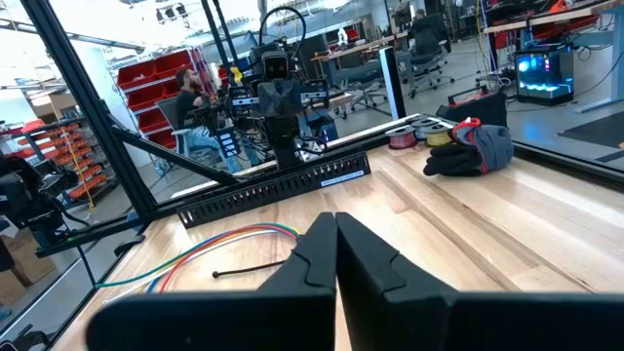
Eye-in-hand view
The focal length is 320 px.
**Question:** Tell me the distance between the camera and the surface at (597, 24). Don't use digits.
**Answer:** Three hundred sixteen centimetres.

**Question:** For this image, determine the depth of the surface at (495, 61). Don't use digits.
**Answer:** Four hundred thirty-two centimetres.

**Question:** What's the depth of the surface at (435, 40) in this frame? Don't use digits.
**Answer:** Five hundred eight centimetres.

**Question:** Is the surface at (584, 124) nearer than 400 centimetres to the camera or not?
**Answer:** Yes.

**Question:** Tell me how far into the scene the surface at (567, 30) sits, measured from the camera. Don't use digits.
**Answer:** Three hundred thirty-five centimetres.

